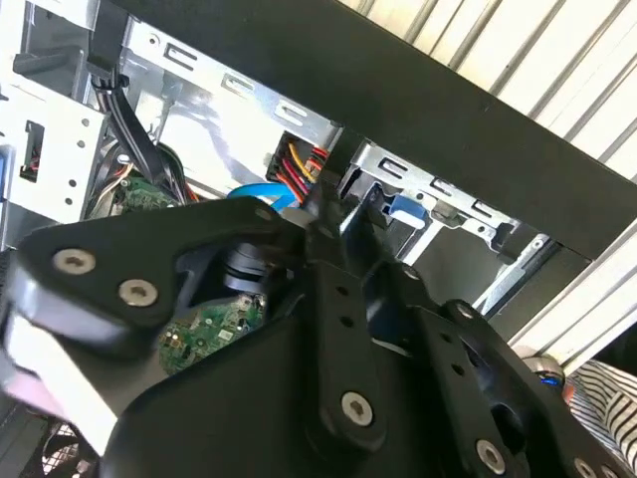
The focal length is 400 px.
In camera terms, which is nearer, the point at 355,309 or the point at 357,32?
the point at 355,309

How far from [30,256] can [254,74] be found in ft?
0.325

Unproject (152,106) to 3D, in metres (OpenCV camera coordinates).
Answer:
(-0.108, -0.085, 0.257)

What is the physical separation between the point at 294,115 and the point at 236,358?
10.4 cm

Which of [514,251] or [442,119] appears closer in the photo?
[442,119]

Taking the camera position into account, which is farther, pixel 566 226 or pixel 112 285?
pixel 566 226

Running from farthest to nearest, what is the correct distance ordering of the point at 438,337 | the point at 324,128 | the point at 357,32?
the point at 324,128 → the point at 357,32 → the point at 438,337

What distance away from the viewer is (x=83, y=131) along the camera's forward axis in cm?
16.2

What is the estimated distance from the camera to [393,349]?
0.097 m

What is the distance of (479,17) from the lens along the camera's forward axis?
0.925ft

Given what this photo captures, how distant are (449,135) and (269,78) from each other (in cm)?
7.1

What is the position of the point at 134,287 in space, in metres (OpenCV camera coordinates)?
(-0.034, 0.009, 0.073)

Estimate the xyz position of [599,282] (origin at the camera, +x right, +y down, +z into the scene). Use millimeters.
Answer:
(289, 47, 398)

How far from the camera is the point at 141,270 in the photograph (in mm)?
77

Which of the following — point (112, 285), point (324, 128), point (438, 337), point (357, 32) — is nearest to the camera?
point (112, 285)

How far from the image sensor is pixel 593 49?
29.3 cm

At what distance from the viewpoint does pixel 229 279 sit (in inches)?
4.24

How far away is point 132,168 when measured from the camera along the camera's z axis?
1.088ft

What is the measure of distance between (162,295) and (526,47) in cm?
32.5

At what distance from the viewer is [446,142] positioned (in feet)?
0.500

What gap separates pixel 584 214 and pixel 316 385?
155mm

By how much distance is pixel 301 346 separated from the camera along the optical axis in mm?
83

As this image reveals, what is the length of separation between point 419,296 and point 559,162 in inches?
3.50
